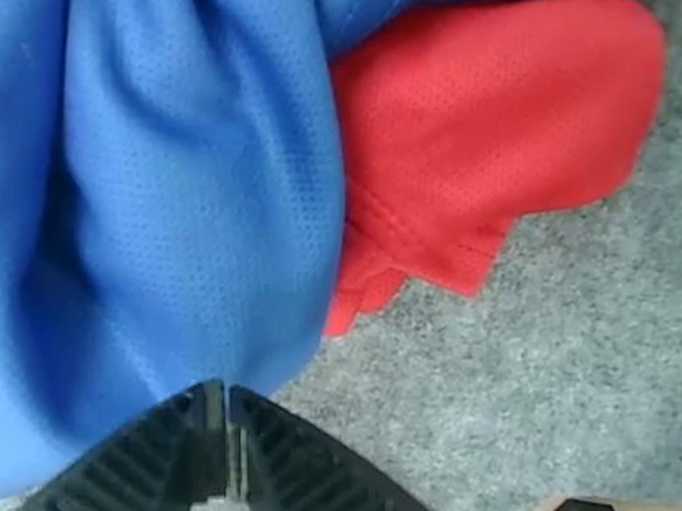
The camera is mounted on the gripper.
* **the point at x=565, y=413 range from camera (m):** 0.209
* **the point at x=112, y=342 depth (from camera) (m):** 0.128
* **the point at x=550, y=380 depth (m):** 0.206
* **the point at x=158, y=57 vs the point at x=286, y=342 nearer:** point at x=158, y=57
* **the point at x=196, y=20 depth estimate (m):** 0.113
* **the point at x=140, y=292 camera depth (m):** 0.123
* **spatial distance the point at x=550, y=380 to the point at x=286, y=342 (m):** 0.097
